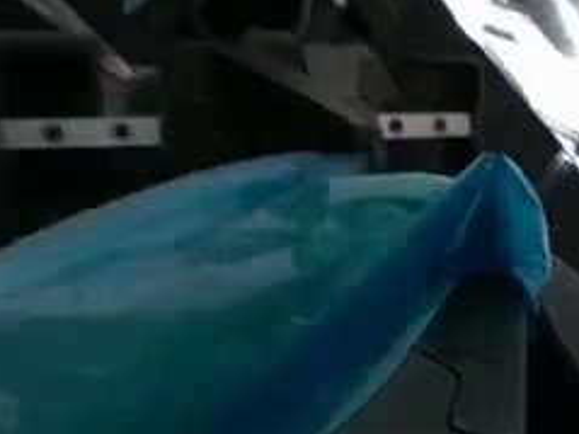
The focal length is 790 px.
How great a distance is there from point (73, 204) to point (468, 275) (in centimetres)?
20.9

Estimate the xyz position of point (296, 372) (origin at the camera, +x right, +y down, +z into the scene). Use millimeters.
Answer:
(1, 19, 102)

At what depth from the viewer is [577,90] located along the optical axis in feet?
14.320

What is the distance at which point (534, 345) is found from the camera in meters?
0.084

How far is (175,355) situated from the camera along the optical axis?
4.16 inches

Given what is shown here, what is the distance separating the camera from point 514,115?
2565 mm

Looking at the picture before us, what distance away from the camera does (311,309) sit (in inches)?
4.05

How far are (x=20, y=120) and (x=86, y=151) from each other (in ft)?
0.072

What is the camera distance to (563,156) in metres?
2.558

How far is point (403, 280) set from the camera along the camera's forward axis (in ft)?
0.326

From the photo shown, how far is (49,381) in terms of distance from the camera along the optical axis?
0.109 metres

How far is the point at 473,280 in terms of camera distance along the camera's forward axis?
9.1 centimetres

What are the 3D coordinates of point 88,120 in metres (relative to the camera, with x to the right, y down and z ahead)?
(-0.065, -0.033, 0.280)

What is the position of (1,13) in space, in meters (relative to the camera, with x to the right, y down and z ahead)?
(-0.309, -0.226, 0.924)
